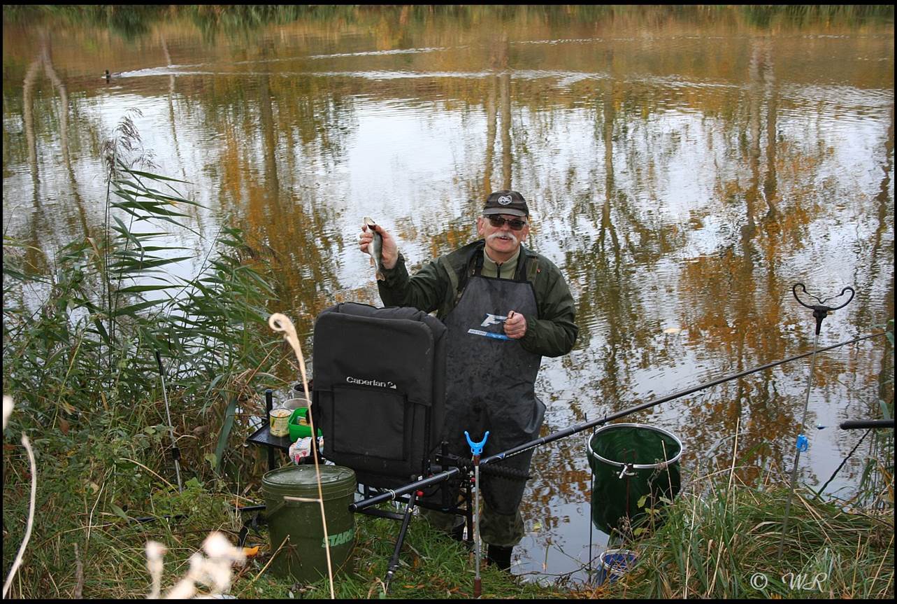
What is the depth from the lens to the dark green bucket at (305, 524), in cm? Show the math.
Edge pixels: (309, 464), (308, 582)
Actual size across the line of sight ≈ 37.9 cm
Size in the image = √((309 − 308)² + (582 − 464)²) = 118 px
Focal length ≈ 910 px
Distance = focal length × actual size / size in the image = 910 × 37.9 / 118 = 292.3 cm
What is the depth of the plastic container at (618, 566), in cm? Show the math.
Edge pixels: (597, 564), (634, 564)
Actual size across the line of sight ≈ 12.5 cm
Size in the image = 634 − 597 = 37 px
Distance = focal length × actual size / size in the image = 910 × 12.5 / 37 = 307.4 cm
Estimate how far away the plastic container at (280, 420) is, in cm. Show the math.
Edge pixels: (280, 407), (280, 437)
Actual size across the line of sight ≈ 11.6 cm
Size in the image = 437 − 407 = 30 px
Distance = focal length × actual size / size in the image = 910 × 11.6 / 30 = 351.9 cm
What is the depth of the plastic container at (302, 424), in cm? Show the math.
Edge pixels: (288, 437), (321, 430)
Actual size across the line of sight ≈ 12.6 cm
Size in the image = √((321 − 288)² + (437 − 430)²) = 34 px
Distance = focal length × actual size / size in the image = 910 × 12.6 / 34 = 337.2 cm
